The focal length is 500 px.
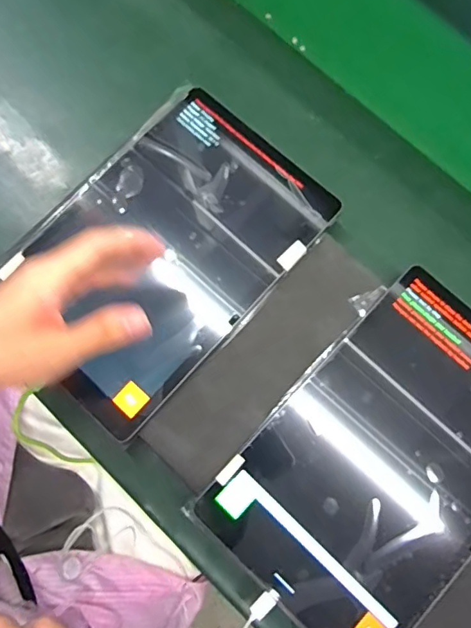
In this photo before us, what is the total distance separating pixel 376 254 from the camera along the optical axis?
429 millimetres

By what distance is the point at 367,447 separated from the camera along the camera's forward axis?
1.175 feet

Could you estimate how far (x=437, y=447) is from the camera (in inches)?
14.06

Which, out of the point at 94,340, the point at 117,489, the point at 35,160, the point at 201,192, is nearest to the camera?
the point at 94,340

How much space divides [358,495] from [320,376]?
8.9 centimetres

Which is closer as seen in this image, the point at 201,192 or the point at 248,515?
the point at 248,515

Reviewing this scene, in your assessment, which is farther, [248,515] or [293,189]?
[293,189]

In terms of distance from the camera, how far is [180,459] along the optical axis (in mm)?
370

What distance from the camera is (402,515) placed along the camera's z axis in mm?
347

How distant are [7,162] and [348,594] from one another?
17.88 inches

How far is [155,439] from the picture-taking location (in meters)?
0.373

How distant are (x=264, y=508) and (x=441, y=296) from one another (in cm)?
20.9

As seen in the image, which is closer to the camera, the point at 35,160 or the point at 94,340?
the point at 94,340

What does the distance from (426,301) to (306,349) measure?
0.100m

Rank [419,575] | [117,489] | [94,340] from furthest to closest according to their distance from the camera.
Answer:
1. [117,489]
2. [419,575]
3. [94,340]

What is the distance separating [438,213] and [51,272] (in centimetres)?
32.6

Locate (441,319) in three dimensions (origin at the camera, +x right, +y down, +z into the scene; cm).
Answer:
(15.8, 0.4, 37.8)

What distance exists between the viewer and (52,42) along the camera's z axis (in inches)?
19.23

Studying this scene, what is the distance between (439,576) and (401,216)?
0.283 m

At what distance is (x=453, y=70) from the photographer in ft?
1.626

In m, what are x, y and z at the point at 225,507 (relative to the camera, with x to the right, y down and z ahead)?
(-0.007, 0.139, 0.356)

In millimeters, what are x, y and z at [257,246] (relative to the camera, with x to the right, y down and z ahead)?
(18, -53, 394)

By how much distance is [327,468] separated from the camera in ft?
1.170
